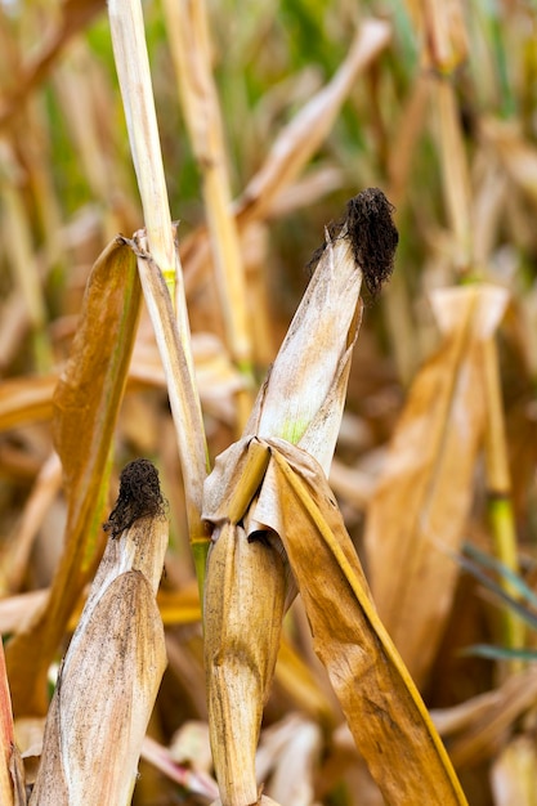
What depth does the camera see the dried corn husk @ (x=432, y=478) at? -> 40.9 inches.
Which is farther away in this picture, the corn husk @ (x=229, y=501) or the point at (x=444, y=45)? -> The point at (x=444, y=45).
What's the range from the camera to the thin stalk @ (x=501, y=493)? -> 41.6 inches.
Give me the direct distance from the brown leaf blade @ (x=80, y=455) to the corn husk @ (x=229, y=501). -> 5.3 inches.
The point at (x=287, y=577) — depth? -> 25.3 inches.
How far away does the brown leaf blade @ (x=80, y=455) sit from the point where this was shot? -> 29.2 inches.
